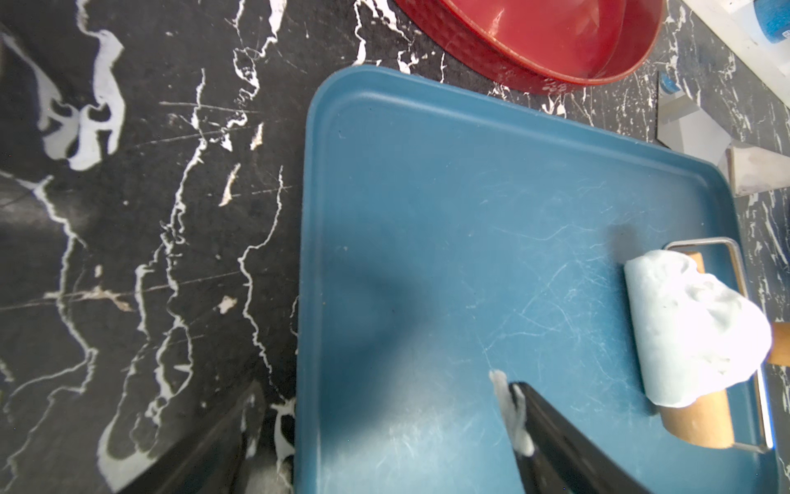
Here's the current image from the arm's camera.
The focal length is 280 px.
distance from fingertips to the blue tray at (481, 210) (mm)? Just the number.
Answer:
105
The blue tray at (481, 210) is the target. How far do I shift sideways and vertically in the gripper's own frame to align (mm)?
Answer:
54 to the right / 32 up
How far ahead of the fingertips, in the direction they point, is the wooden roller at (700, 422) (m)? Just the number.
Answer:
0.038
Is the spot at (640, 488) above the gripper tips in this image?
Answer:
no
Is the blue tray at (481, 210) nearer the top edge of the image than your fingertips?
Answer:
yes
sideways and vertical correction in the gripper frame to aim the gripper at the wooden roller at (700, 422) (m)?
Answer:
0.186 to the right / 0.076 down
